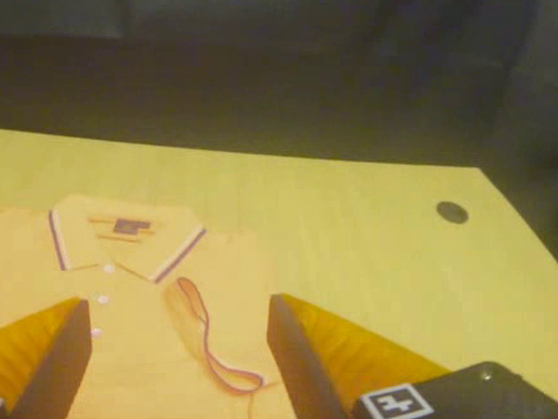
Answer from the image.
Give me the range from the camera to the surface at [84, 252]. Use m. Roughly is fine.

0.39 m.

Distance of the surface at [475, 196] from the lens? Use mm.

630 mm.

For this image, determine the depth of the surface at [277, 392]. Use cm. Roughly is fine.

32 cm.

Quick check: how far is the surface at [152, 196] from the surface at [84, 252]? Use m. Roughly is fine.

0.14 m.

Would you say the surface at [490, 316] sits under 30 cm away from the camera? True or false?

False.

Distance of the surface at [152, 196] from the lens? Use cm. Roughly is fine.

50 cm.

